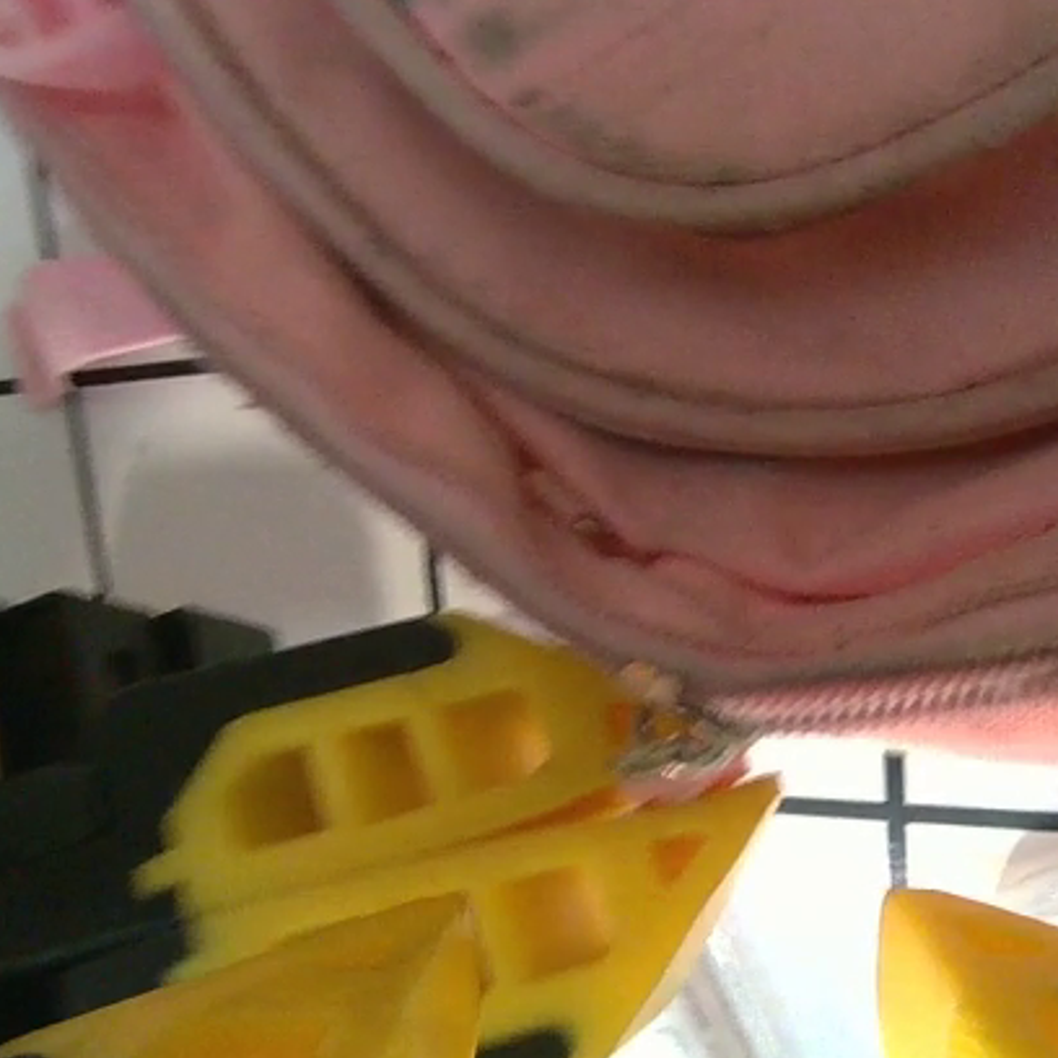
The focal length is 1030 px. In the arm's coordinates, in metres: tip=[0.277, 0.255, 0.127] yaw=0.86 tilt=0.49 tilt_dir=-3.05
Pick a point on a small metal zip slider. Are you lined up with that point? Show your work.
Small metal zip slider: pixel (683, 745)
Spot straight below the gripper: (720, 887)
Gap right in the picture ~ -0.003 m
Gap up in the picture ~ 0.016 m
Picture right, in the arm's axes = (cos(yaw), sin(yaw)) = (cos(0.86), sin(0.86)) = (0.652, 0.758)
Picture up, in the arm's axes = (-sin(yaw), cos(yaw)) = (-0.758, 0.652)
Move = gap right * picture right + gap up * picture up = -0.003 * (0.652, 0.758) + 0.016 * (-0.758, 0.652) = (-0.014, 0.008) m
New position = tip + move = (0.277, 0.255) + (-0.014, 0.008) = (0.263, 0.263) m
Length of the move = sqrt((-0.014)**2 + 0.008**2) = 0.016 m
Lined up (within 0.02 m)? 0.016 < 0.02, so yes
